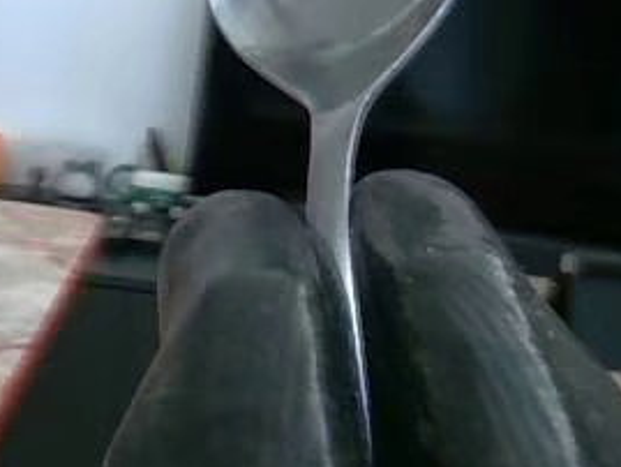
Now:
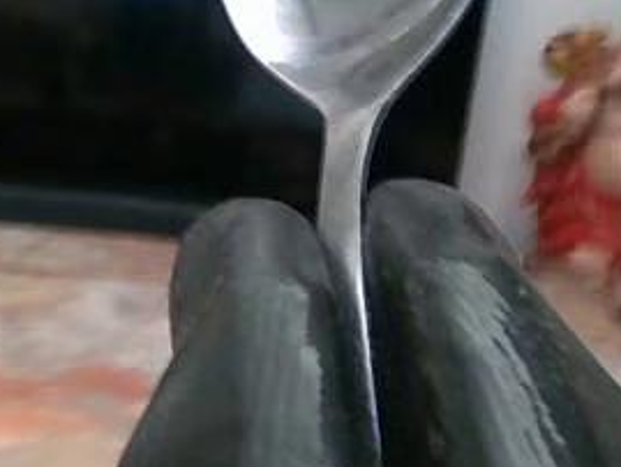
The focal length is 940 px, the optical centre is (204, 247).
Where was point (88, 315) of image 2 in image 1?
out of view
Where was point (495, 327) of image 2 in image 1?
on the gripper
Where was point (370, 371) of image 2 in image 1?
on the gripper
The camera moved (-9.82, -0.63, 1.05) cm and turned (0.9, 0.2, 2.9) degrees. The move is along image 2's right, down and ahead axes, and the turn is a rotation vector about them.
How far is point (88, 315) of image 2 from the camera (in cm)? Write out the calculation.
Match in image 1: out of view, so can't triangulate
Depth by eye ~ 65.4 cm
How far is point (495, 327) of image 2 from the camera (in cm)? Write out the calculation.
Match in image 1: it moves with the camera, so can't triangulate
Depth by eye ~ 6.8 cm
